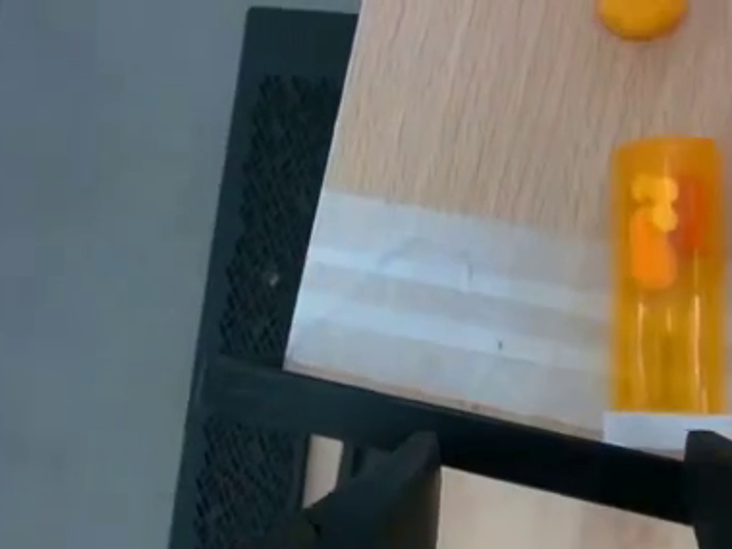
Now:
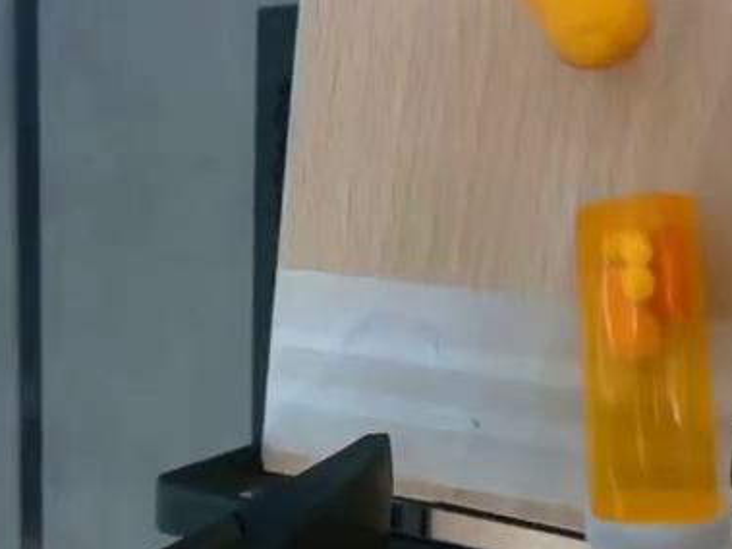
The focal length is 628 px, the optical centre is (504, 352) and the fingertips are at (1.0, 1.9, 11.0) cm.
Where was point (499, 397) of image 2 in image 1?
[524, 322]
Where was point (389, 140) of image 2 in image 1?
[443, 85]
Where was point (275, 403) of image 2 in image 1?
[304, 317]
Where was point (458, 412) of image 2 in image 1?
[484, 334]
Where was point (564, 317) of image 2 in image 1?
[592, 252]
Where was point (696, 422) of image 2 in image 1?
[710, 341]
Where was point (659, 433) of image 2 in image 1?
[677, 348]
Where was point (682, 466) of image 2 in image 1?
[696, 375]
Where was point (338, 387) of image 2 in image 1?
[370, 305]
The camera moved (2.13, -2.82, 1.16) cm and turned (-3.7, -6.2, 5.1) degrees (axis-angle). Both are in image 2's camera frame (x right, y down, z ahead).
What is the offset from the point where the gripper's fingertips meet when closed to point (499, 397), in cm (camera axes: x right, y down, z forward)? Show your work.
In image 1: (524, 322)
Lens distortion: small
Without the rotation = (524, 322) rotated by (3.7, 6.2, -5.1) degrees = (588, 276)
Disparity in y = 276 - 397 = -121 px
Pixels from centre = 276 - 352 = -76 px
Depth = (focal length * move down - pixels from centre * move ahead) / disparity = (628 * (-2.82) - (-76) * 1.16) / (-121) = (-1770.96 - (-88.16)) / (-121) = -1682.8 / (-121) = 13.9 cm
Right of the camera = (x - centre x) * depth / focal length = (499 - 504) * 13.9 / 628 = -0.1 cm
Down from the camera = (y - centre y) * depth / focal length = (397 - 352) * 13.9 / 628 = 1.0 cm
From the fingertips = (right, down, depth) - fingertips = (-0.1, 1.0, 13.9) - (1.0, 1.9, 11.0) = (-1.1, -0.9, 2.9) cm
Would closing now pinch that exact spot? no
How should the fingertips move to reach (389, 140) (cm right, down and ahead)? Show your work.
In image 1: (443, 85)
Lens distortion: small
Without the rotation = (443, 85) rotated by (3.7, 6.2, -5.1) degrees = (484, 41)
Disparity in y = 41 - 140 = -99 px
Pixels from centre = 41 - 352 = -311 px
Depth = (focal length * move down - pixels from centre * move ahead) / disparity = (628 * (-2.82) - (-311) * 1.16) / (-99) = (-1770.96 - (-360.76)) / (-99) = -1410.2 / (-99) = 14.2 cm
Right of the camera = (x - centre x) * depth / focal length = (389 - 504) * 14.2 / 628 = -2.6 cm
Down from the camera = (y - centre y) * depth / focal length = (140 - 352) * 14.2 / 628 = -4.8 cm
From the fingertips = (right, down, depth) - fingertips = (-2.6, -4.8, 14.2) - (1.0, 1.9, 11.0) = (-3.6, -6.7, 3.2) cm
Would closing now pinch that exact spot? no
